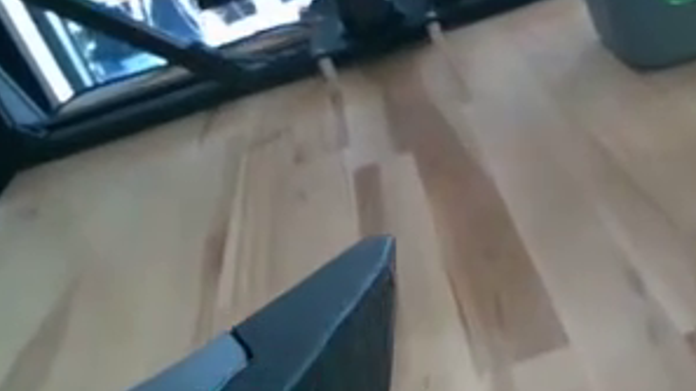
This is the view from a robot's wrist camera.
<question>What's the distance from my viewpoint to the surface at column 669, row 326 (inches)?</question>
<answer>12.5 in</answer>
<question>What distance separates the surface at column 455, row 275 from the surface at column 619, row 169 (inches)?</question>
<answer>4.7 in</answer>
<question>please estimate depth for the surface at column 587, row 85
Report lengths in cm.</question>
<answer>53.5 cm</answer>
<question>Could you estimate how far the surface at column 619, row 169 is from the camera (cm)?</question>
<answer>43.1 cm</answer>
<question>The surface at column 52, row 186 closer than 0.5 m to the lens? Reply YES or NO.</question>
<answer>NO</answer>
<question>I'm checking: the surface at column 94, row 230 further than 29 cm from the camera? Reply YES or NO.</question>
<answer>YES</answer>
